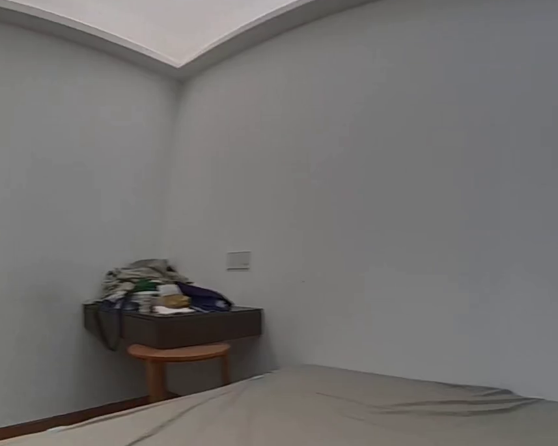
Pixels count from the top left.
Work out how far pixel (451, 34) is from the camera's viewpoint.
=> 1437 mm
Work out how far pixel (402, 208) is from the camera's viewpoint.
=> 1457 mm
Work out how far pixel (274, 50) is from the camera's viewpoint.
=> 2127 mm
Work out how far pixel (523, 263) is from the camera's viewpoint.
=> 1107 mm
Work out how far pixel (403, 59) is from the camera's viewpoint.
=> 1572 mm
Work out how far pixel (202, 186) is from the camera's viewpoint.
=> 2330 mm
